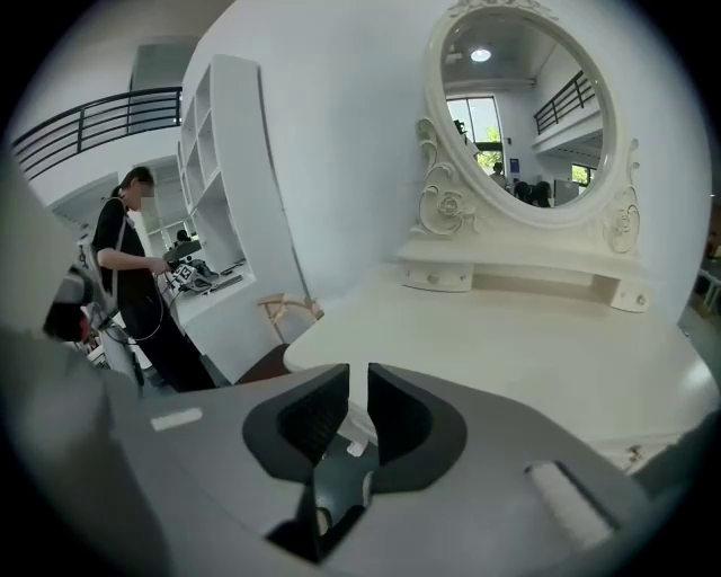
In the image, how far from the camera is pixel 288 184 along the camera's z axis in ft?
2.394

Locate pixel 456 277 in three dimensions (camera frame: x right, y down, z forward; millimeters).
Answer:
(238, -23, 392)

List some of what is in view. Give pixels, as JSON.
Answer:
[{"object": "tabletop", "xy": [530, 351]}]

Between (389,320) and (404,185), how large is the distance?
1.409ft

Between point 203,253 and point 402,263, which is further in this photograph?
point 203,253

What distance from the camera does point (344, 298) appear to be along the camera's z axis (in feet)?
1.527

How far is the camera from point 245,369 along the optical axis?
2.317 ft

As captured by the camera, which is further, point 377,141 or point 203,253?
point 203,253

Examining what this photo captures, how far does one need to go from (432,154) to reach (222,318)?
97.1 cm

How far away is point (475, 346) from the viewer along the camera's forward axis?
26.7 centimetres

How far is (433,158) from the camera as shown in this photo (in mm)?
377

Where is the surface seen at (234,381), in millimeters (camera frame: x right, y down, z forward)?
(-618, 462, 658)

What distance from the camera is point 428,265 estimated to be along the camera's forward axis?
41.0 centimetres

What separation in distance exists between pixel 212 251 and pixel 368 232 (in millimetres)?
1253

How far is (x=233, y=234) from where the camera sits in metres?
1.165

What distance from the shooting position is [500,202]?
34.6 cm

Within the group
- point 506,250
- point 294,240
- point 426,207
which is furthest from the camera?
point 294,240

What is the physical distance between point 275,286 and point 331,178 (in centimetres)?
59.3
